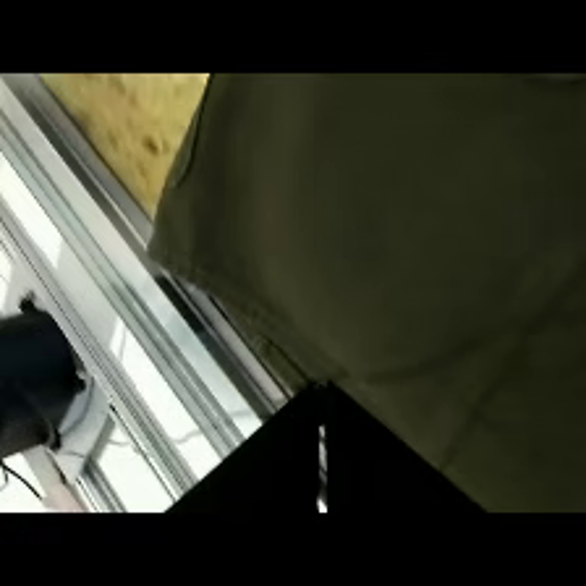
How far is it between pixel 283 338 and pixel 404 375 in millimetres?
84

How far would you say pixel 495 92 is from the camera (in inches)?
10.47

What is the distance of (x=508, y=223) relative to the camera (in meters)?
0.274

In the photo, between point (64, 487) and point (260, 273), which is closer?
point (260, 273)

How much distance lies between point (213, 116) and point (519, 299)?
20.9 centimetres

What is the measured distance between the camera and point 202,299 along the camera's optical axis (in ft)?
1.478

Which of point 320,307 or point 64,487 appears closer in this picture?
point 320,307

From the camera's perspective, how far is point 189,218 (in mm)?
407

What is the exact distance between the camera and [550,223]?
0.264 meters

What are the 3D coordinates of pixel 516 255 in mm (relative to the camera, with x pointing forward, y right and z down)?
(276, 120, -32)

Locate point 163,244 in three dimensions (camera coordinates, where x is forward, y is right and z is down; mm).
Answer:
(427, -65, -58)

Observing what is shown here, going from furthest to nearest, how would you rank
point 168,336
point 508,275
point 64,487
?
point 64,487
point 168,336
point 508,275

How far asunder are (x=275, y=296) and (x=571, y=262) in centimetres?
16.8

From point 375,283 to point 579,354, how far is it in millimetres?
104

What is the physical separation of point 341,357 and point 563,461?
12.5 cm

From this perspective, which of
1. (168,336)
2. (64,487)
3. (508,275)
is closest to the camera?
(508,275)

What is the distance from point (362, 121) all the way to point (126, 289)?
264mm

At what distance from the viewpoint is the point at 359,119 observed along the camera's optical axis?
308 millimetres

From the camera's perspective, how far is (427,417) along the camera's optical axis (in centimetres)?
32.4

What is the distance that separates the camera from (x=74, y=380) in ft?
1.966

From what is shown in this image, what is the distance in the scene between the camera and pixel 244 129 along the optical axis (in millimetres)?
358

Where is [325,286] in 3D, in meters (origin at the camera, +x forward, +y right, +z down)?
(0.347, 0.041, -0.023)
